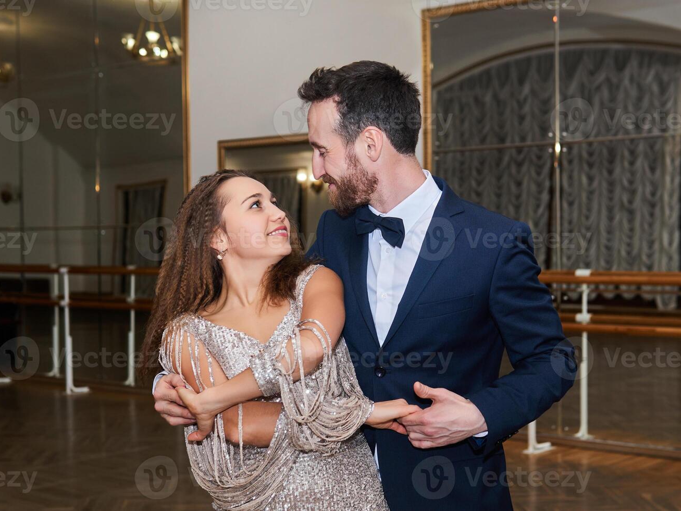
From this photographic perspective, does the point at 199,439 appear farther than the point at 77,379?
No

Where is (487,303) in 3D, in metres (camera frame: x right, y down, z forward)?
(0.33, 0.11, 1.69)

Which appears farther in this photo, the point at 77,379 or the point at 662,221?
the point at 77,379

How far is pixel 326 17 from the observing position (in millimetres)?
5796

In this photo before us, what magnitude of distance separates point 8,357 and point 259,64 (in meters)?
4.22

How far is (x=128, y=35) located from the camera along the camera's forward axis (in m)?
6.98

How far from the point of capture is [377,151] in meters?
1.77

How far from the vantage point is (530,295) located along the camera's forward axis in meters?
1.66

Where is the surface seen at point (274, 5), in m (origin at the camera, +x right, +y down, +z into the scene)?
(-0.55, -2.07, 6.15)

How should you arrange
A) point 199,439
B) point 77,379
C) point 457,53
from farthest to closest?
point 77,379 > point 457,53 > point 199,439

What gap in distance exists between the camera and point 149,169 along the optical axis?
6.85 m

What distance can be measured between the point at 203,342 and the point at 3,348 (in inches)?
278

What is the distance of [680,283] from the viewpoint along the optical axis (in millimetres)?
4472

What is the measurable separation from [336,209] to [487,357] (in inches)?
20.4

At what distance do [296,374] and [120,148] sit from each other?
6.01 m

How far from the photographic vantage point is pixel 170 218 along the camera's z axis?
6.74 meters

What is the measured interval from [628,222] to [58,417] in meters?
4.41

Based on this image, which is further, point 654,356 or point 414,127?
point 654,356

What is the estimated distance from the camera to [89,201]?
724 centimetres

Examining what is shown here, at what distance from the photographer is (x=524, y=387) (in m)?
1.58

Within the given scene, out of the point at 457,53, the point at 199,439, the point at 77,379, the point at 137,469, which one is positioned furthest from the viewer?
the point at 77,379

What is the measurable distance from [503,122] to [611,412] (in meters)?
2.11

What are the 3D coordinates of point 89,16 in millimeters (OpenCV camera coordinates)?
(-2435, -2311, 7168)
